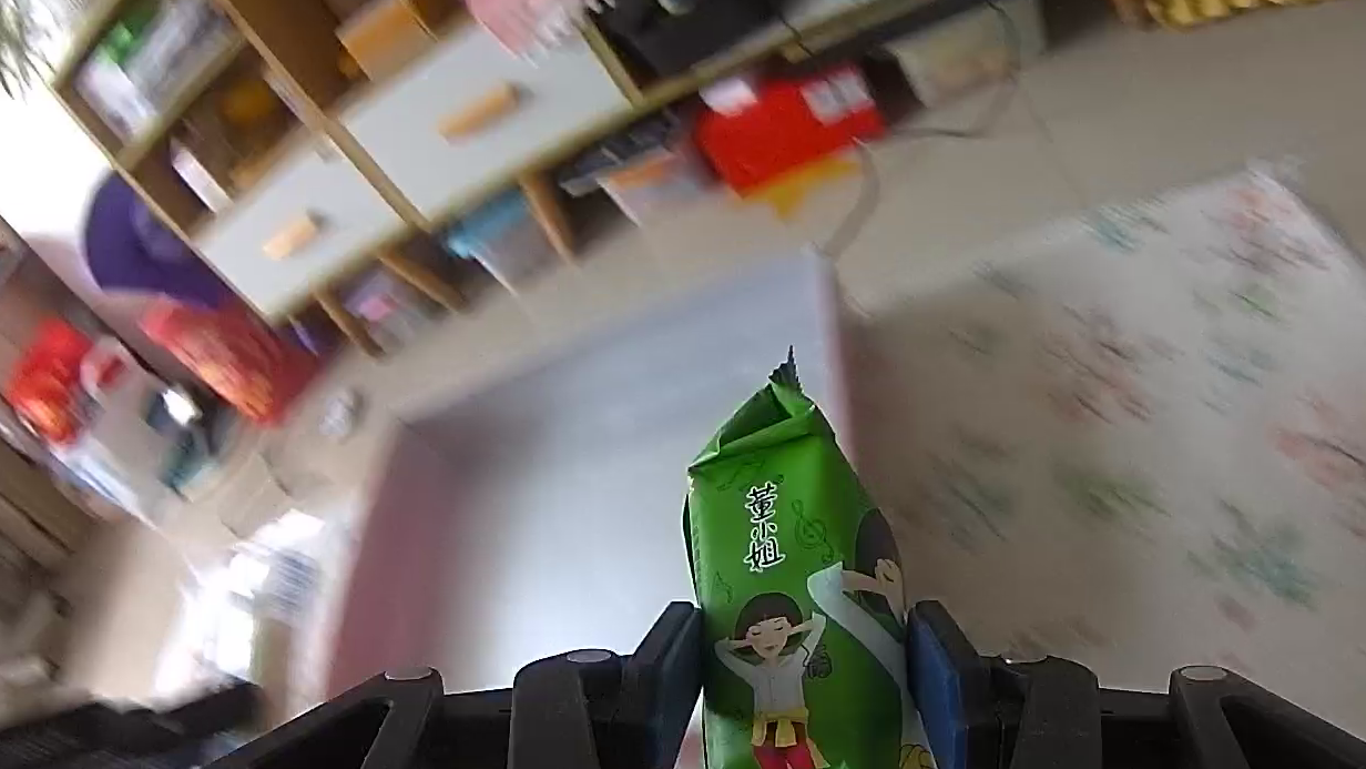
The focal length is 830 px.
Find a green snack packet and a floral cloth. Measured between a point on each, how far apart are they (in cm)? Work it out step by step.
Green snack packet: pixel (814, 729), depth ~ 10.9 cm
Floral cloth: pixel (1159, 438), depth ~ 25.9 cm
Offset across the image ~ 12.2 cm
Depth offset = 25.9 - 10.9 = 15.0 cm
Total distance = sqrt(offset across the image**2 + depth offset**2) = sqrt(12.2**2 + 15.0**2) = 19.3 cm
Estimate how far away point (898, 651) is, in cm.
11.7
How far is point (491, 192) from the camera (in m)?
1.073
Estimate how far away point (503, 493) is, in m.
0.383
